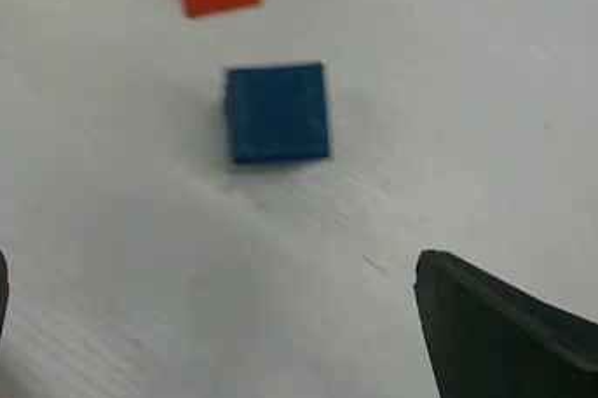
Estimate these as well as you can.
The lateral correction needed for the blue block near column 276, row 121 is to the right.
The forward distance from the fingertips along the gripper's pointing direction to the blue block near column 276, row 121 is 54mm.
